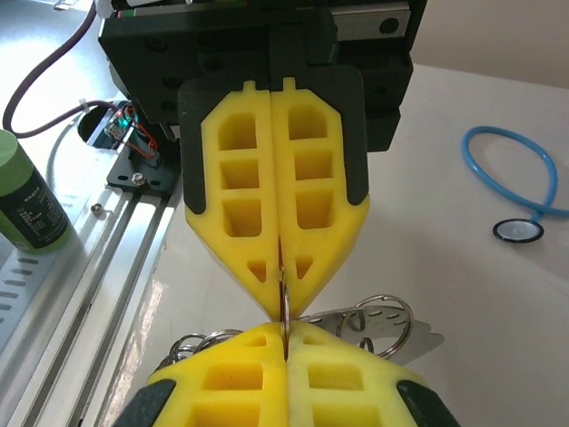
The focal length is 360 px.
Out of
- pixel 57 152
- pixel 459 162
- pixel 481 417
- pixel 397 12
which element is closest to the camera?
pixel 397 12

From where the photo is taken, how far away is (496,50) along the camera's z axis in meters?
0.609

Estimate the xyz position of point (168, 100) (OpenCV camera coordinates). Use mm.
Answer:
(-42, -41, 128)

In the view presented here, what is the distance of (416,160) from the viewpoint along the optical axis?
448 mm

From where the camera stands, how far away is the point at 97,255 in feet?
1.070

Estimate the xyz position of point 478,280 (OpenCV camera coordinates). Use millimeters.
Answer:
(193, 67, 354)

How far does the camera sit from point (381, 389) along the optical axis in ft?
0.200

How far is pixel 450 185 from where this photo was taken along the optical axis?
1.408 ft

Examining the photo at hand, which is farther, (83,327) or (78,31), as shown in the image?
(78,31)

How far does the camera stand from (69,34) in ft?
1.762

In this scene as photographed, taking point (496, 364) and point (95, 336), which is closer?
point (95, 336)

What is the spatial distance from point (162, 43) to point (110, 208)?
0.289 meters

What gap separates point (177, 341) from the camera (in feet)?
0.947

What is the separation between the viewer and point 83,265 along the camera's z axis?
1.045ft

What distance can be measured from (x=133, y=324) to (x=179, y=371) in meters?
0.258

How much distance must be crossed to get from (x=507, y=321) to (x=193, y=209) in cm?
34.5

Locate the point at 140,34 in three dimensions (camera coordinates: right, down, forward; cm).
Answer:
(-4.3, -5.3, 10.4)

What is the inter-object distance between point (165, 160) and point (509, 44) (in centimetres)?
59.6

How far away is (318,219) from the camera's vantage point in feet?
0.339

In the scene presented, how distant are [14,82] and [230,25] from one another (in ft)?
1.637

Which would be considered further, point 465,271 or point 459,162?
point 459,162

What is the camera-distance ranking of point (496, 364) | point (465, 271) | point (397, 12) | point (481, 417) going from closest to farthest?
point (397, 12) < point (481, 417) < point (496, 364) < point (465, 271)

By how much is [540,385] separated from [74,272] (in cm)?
41.3
